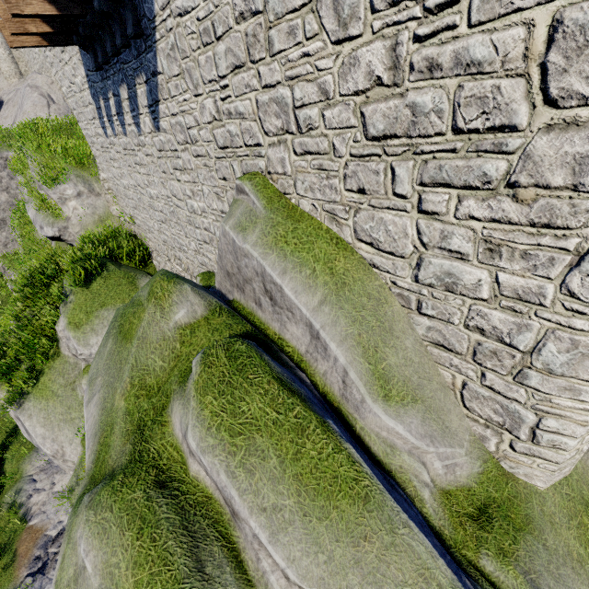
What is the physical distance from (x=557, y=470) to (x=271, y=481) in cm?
373

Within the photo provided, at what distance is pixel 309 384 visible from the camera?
13.3 ft

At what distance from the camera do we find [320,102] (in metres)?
3.57

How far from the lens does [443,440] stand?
13.0ft

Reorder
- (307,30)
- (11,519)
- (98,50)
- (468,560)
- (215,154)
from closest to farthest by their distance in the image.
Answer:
(307,30), (468,560), (215,154), (98,50), (11,519)

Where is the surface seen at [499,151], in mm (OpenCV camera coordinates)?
(1736, -1213, 2496)

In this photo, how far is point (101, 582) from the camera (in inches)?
107

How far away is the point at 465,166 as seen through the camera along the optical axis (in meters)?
2.74

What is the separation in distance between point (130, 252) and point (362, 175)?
14111 mm

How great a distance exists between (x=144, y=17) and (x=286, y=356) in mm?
6853

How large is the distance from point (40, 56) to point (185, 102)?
124 feet

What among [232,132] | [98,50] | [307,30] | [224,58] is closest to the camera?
[307,30]

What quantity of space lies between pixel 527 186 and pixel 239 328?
3732mm

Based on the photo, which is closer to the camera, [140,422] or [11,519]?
[140,422]

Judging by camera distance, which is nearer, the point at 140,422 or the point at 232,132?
the point at 140,422

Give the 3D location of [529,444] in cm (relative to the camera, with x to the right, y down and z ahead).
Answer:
(293, 186, 367)

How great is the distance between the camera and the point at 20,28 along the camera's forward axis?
264 inches

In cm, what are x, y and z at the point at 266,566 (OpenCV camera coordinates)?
(-27, 259, 280)

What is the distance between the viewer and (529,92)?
2195 mm

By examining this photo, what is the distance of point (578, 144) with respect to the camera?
7.00 feet

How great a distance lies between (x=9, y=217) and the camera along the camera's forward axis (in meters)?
24.9

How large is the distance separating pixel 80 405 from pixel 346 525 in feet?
41.6

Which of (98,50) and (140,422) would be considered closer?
(140,422)
